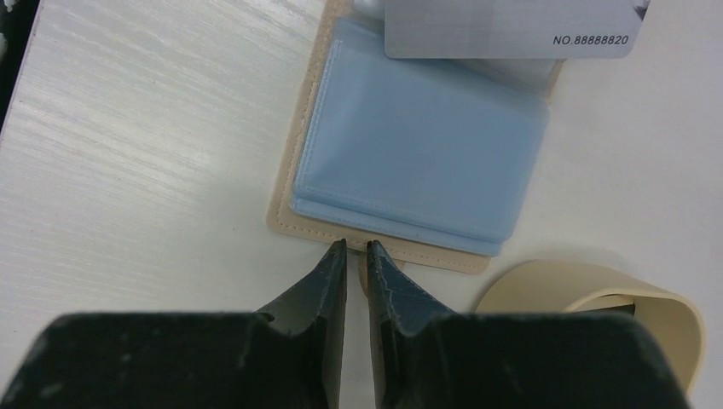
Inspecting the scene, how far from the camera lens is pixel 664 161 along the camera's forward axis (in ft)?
0.631

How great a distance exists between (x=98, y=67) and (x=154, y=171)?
3.6 cm

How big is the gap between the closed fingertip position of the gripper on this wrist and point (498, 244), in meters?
0.065

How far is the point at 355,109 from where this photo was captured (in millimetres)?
133

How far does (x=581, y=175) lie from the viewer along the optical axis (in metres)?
0.179

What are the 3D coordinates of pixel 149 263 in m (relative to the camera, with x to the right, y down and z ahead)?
(-0.077, 0.021, 0.133)

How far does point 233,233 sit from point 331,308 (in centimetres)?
7.0

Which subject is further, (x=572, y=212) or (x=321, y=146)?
(x=572, y=212)

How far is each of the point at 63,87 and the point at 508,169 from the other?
163 millimetres

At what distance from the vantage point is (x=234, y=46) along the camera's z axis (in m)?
0.126

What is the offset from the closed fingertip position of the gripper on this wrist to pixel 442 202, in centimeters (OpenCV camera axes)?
(3.5, -1.8, 0.0)

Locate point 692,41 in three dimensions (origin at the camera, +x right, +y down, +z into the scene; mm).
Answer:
(163, -81, 180)

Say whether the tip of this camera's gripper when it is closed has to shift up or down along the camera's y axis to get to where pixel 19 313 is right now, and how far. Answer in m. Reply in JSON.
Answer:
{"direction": "down", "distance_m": 0.020}

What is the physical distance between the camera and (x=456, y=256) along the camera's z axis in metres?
0.166

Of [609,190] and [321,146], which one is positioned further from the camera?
[609,190]

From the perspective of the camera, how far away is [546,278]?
15.9 cm

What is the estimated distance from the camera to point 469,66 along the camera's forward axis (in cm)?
14.6

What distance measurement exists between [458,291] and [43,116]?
0.563 feet

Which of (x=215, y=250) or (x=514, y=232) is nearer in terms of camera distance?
(x=215, y=250)

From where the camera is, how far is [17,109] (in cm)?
11.3

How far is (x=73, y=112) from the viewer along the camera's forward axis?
11.7 centimetres

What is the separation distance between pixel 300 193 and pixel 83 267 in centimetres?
8.0

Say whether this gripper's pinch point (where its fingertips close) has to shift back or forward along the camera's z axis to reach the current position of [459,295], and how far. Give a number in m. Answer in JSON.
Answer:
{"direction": "forward", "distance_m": 0.024}

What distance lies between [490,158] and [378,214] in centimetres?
5.3

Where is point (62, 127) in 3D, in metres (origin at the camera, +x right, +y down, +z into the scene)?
(-0.095, -0.025, 0.117)
